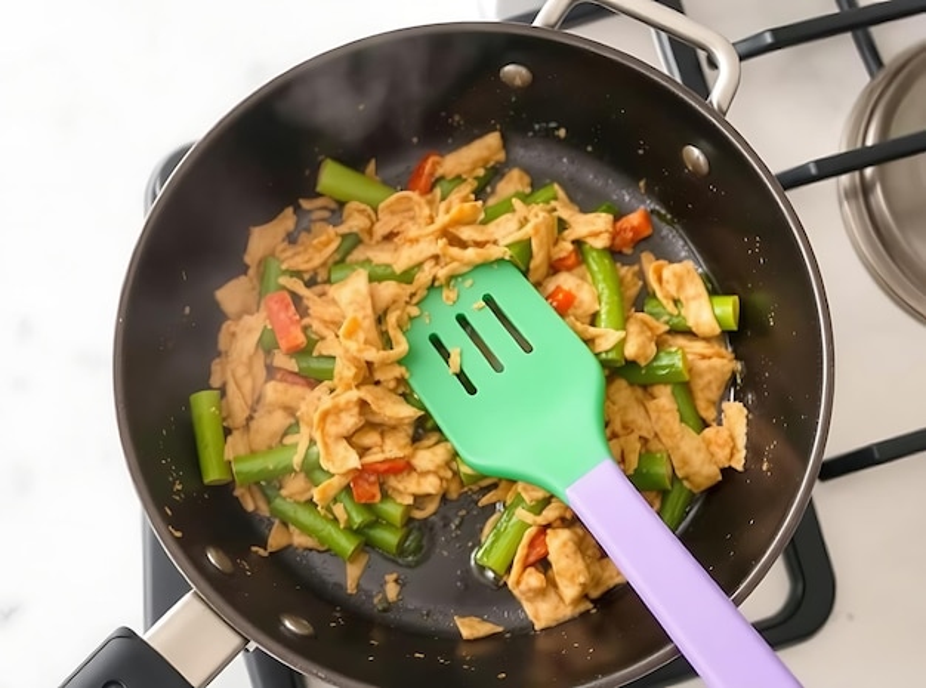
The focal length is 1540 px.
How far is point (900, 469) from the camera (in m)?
0.558
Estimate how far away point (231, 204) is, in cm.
59.1
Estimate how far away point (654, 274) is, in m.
0.607
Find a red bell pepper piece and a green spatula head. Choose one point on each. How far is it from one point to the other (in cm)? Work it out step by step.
Red bell pepper piece: at (284, 321), depth ≈ 59.7 cm
Green spatula head: at (509, 379), depth ≈ 56.6 cm
Gap across the image ≈ 8.9 cm
Depth gap = 59.7 - 56.6 = 3.1 cm
Total distance = √(gap across the image² + depth gap²) = √(8.9² + 3.1²) = 9.4 cm
